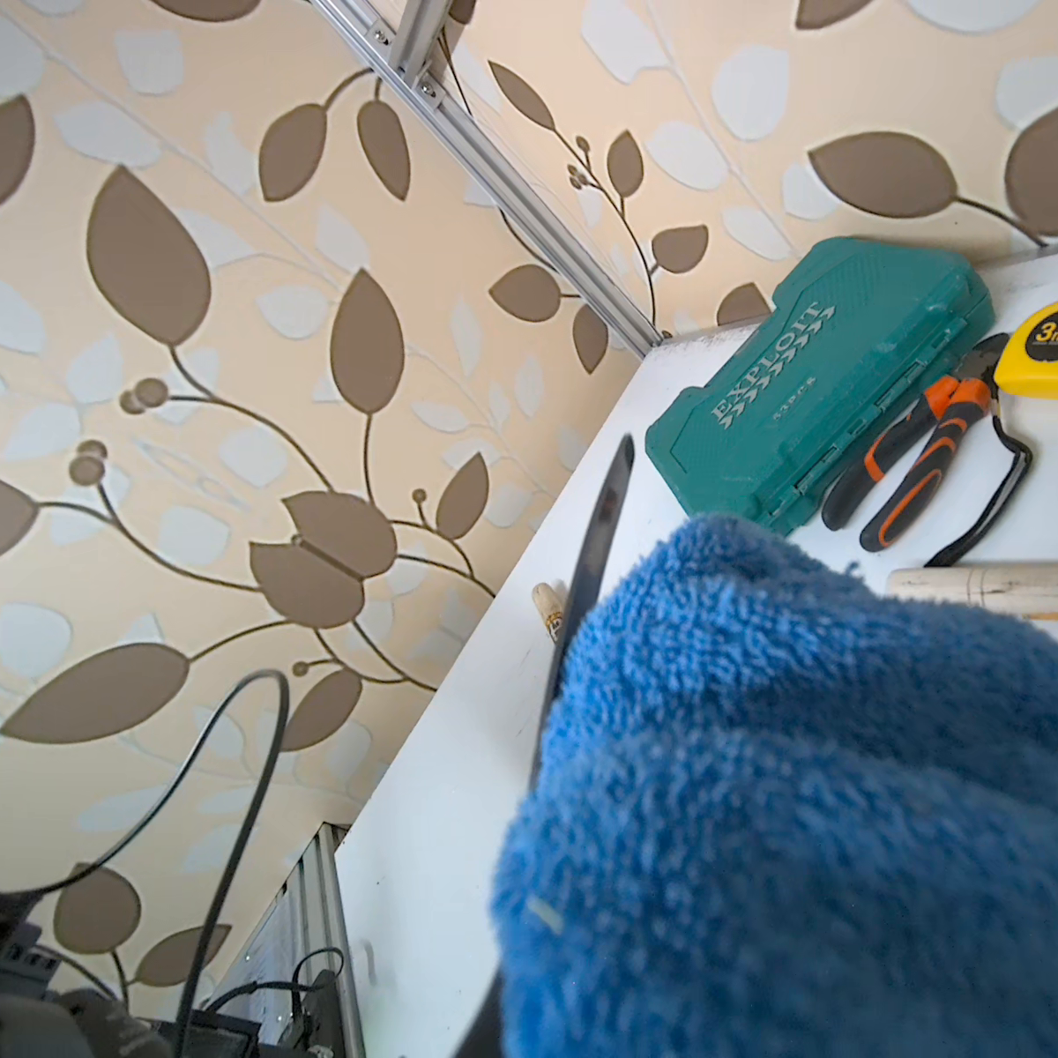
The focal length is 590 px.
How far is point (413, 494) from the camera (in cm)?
76.0
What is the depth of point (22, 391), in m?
0.567
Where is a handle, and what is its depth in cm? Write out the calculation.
Location: (972, 394)
Edges: (873, 551), (984, 382)
Apparent span = sqrt((984 - 873)^2 + (551 - 382)^2) = 202 px
Physical span: about 11.7 cm
Depth = focal length * physical span / apparent span = 590 * 11.7 / 202 = 34.2 cm
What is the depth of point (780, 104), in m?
0.460
